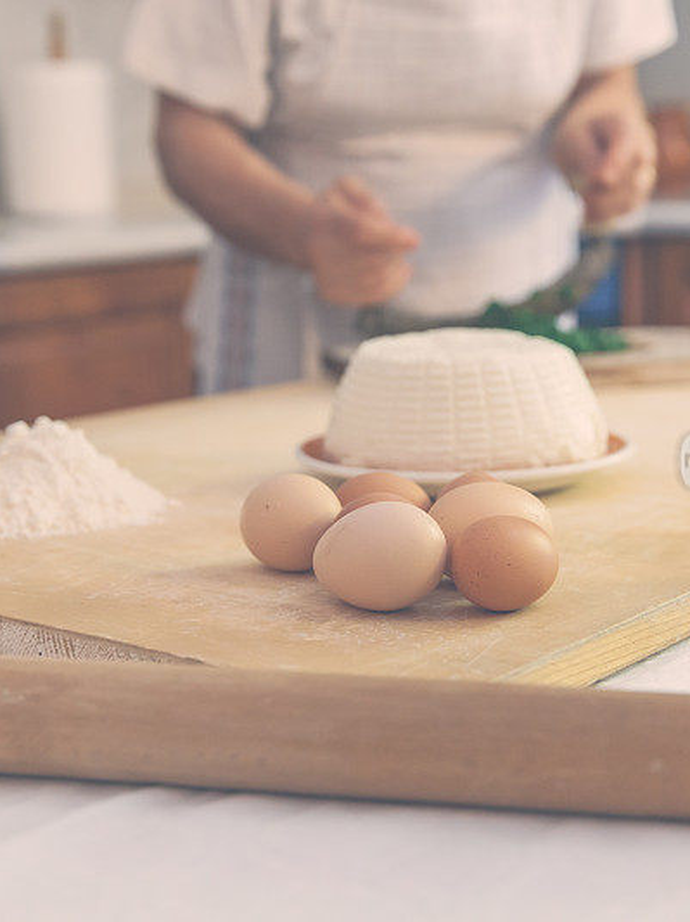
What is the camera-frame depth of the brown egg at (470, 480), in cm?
84.1
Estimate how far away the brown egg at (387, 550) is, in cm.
72.6
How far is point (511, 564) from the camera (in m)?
0.725
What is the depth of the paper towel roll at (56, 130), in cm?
296.7
